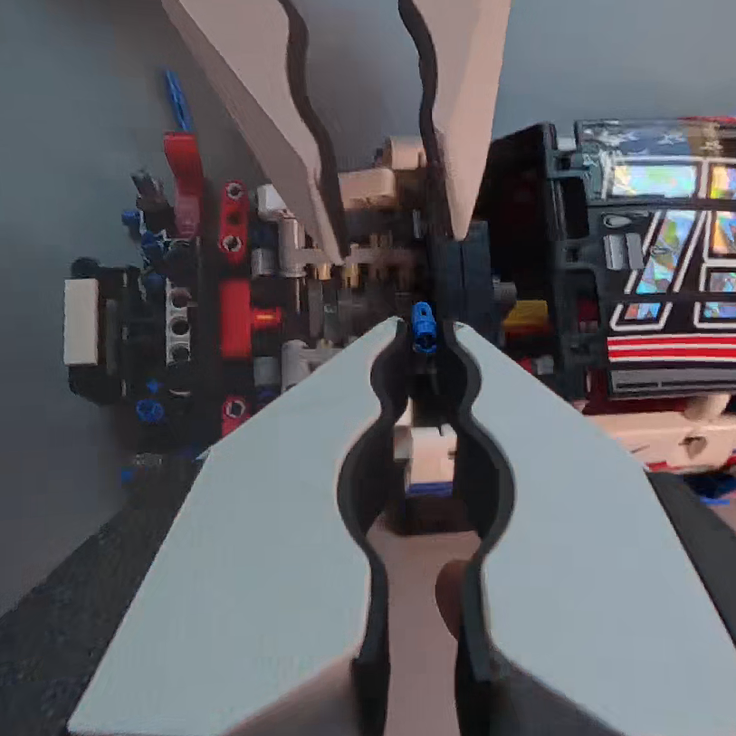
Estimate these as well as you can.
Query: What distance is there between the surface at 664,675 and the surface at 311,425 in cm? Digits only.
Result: 5.6
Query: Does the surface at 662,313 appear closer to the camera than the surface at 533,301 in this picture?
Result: Yes
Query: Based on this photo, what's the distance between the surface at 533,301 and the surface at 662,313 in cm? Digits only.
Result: 4.4
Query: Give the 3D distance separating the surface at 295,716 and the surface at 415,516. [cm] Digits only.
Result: 15.0
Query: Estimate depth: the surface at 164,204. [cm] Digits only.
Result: 22.5
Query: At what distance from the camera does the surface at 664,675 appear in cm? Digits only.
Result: 6.6
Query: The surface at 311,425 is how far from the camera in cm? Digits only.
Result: 10.3
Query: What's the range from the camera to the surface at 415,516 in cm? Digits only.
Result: 21.3
